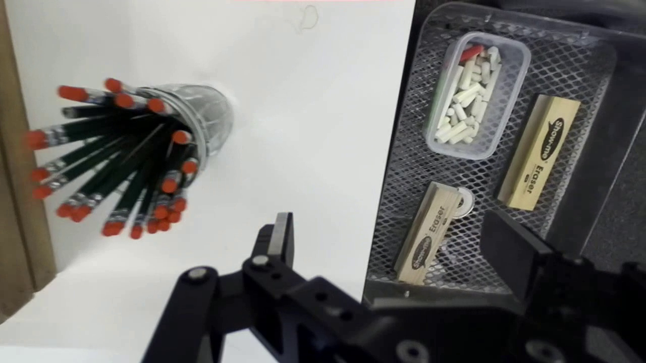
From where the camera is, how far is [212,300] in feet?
0.316

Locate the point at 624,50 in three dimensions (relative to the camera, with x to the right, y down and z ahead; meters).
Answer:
(0.383, -0.164, 0.432)

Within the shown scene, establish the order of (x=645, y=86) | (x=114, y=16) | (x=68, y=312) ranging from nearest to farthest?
1. (x=114, y=16)
2. (x=645, y=86)
3. (x=68, y=312)

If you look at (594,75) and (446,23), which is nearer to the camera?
(446,23)

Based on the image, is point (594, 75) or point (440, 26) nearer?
point (440, 26)

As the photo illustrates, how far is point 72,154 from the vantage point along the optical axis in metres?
0.204

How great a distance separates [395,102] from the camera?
369 mm

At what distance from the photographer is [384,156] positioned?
38.9 centimetres

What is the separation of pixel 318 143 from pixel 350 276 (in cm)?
17.9

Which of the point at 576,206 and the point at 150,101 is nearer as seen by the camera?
the point at 150,101

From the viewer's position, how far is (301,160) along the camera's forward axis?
1.277ft

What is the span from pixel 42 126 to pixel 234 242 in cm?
24.1

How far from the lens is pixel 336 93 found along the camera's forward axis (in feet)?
1.199

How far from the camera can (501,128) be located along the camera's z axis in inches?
16.73

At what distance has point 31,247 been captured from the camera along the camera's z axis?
0.381 m

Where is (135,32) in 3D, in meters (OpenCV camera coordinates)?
(-0.180, -0.147, 0.341)

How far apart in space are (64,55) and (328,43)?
0.266 m

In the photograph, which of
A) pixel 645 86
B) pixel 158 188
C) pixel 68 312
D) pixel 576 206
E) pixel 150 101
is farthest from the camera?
pixel 576 206

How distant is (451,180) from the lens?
49.9 centimetres

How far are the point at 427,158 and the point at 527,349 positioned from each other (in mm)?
433

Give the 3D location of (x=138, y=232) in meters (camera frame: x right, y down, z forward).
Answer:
(-0.109, 0.031, 0.209)

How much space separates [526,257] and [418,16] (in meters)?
0.333

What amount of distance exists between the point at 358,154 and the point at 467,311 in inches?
12.03
